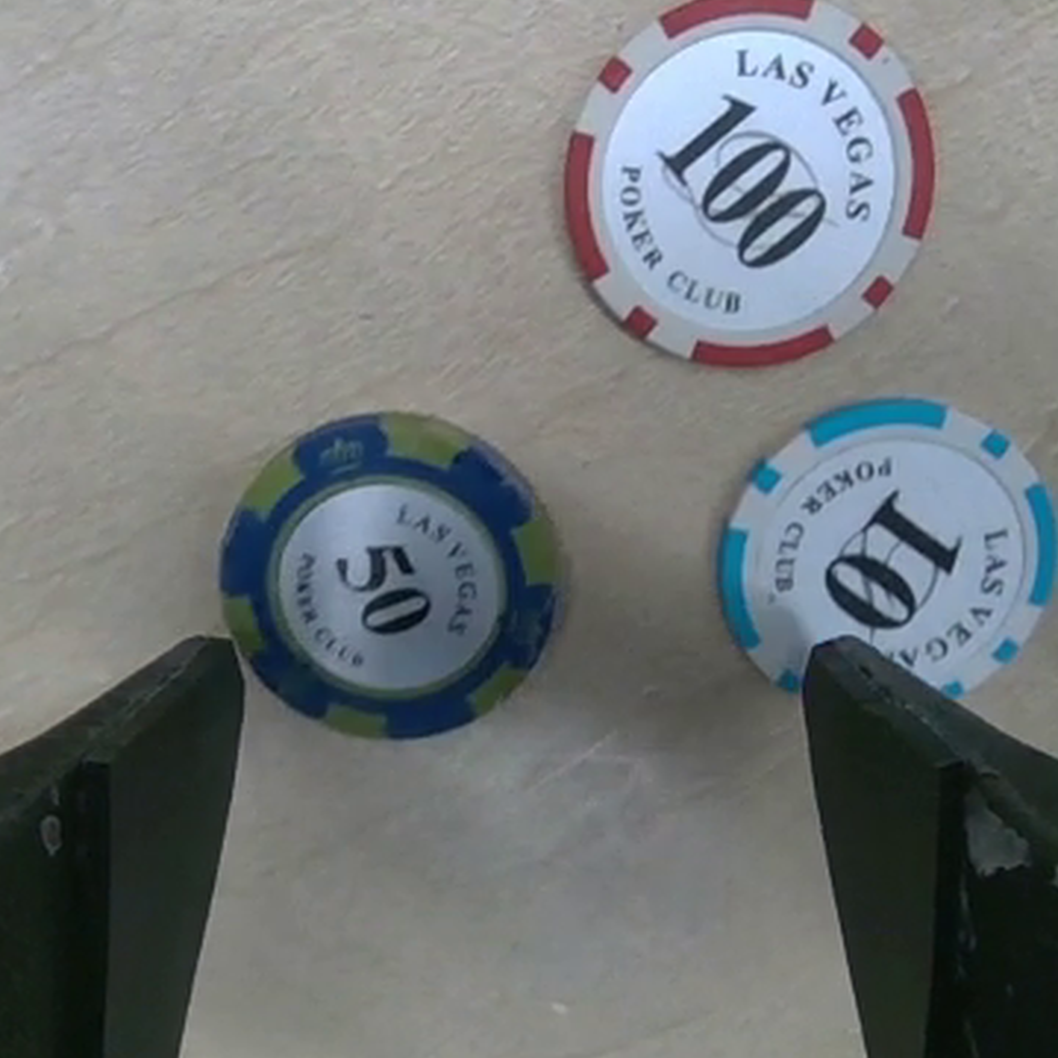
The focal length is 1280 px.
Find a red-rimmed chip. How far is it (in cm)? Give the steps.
Location: (747, 166)
Edge pixels: (565, 177), (933, 177)
Apparent size = 933 − 565 = 368 px
Physical size ≈ 4.0 cm
Depth = focal length × physical size ÷ apparent size = 1280 × 4.0 ÷ 368 = 13.9 cm
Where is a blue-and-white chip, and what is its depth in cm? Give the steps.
Location: (889, 548)
Edge pixels: (724, 540), (1056, 552)
Apparent size = √((1056 − 724)² + (552 − 540)²) = 332 px
Physical size ≈ 4.0 cm
Depth = focal length × physical size ÷ apparent size = 1280 × 4.0 ÷ 332 = 15.4 cm
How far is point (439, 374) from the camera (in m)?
0.148
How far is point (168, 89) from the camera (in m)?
0.139
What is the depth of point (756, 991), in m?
0.176
